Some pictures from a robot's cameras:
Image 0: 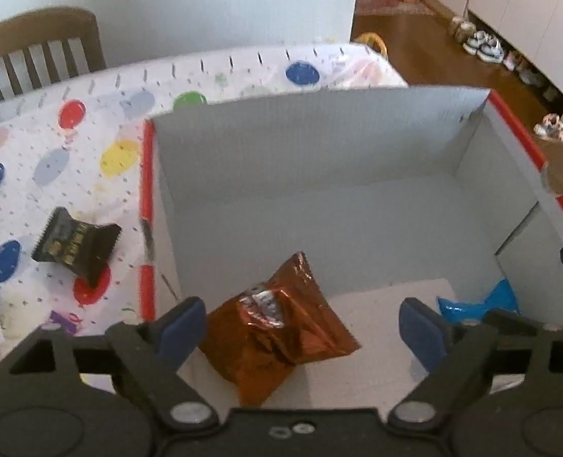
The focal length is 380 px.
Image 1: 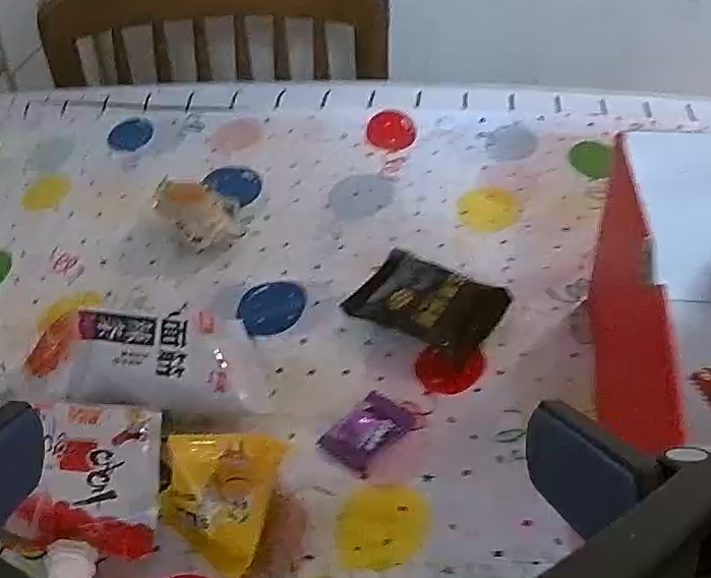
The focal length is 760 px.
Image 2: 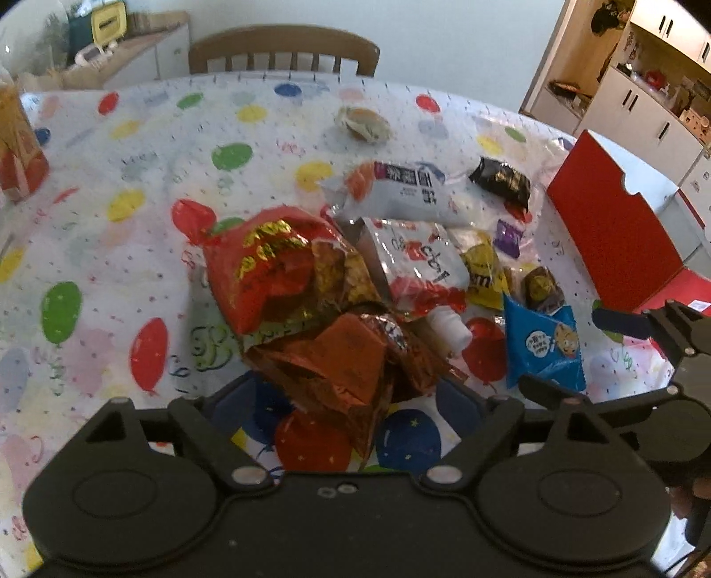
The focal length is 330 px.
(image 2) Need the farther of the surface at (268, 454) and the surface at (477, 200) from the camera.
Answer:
the surface at (477, 200)
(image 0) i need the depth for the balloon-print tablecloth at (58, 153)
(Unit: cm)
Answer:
37 cm
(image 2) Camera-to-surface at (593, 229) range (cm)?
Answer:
28 cm
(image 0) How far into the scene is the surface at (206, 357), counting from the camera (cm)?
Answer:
24 cm
